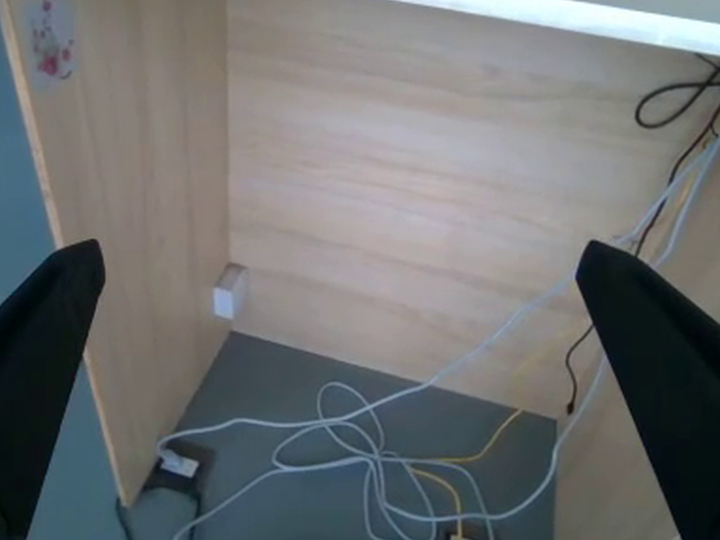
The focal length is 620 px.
which one is more distant the spot at pixel (x=226, y=14) or the spot at pixel (x=29, y=108)
spot at pixel (x=226, y=14)
Find the distance between the spot at pixel (x=104, y=467) and the camera. Measure in metres. Number only.
1.113
Looking at this photo, what's the depth of the spot at pixel (x=177, y=508)? Measure in metres. Number only.
1.082
Say the depth of the spot at pixel (x=636, y=501). Measure in metres. Number only.
0.880
What distance separates the spot at pixel (x=267, y=493) from the camera? Measure in metres. Number only.
1.127
Depth estimate for the spot at pixel (x=230, y=411), please. Measure in metres. Number only.
1.233
What's the length of the vector from the spot at pixel (x=104, y=467) to the spot at pixel (x=636, y=501)? Measure in metres. Number only.
0.885
Can you estimate how far the spot at pixel (x=230, y=411) is from the spot at pixel (x=177, y=508)? Measure in metres. Number only.
0.219
